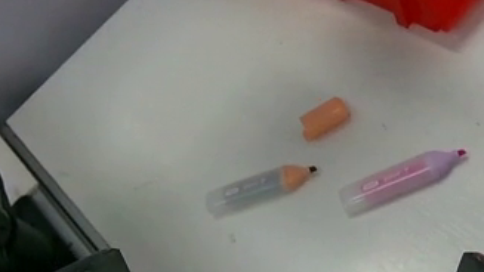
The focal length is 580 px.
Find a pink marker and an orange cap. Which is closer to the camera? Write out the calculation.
Pink marker: pixel (431, 166), depth: about 44.5 cm
Orange cap: pixel (321, 120), depth: about 50.3 cm
Depths: 44.5 < 50.3
Closer: pink marker
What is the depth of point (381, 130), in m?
0.492
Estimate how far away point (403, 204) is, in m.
0.450
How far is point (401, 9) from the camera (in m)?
0.513
